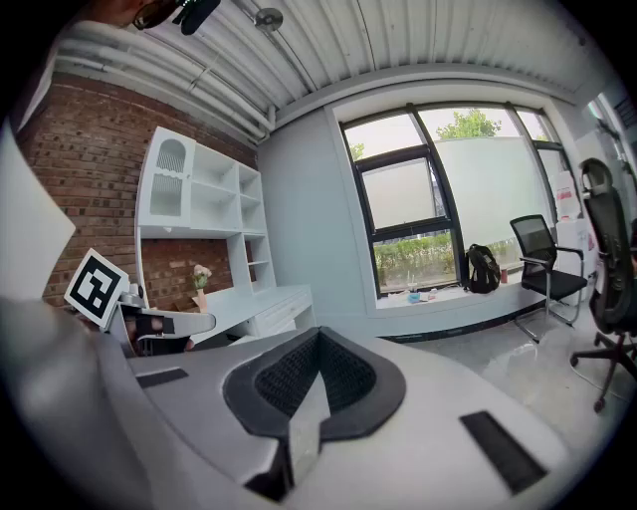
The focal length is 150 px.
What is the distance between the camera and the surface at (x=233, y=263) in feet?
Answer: 3.8 ft.
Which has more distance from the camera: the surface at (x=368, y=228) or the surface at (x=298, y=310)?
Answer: The surface at (x=368, y=228).
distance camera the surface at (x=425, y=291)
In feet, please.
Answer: 4.4 ft.
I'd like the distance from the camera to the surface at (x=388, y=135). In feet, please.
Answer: 4.8 ft.
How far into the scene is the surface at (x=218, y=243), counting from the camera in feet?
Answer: 3.9 ft.
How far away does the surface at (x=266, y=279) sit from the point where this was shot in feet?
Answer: 4.5 ft.
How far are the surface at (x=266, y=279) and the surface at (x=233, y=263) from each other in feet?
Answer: 1.1 ft.
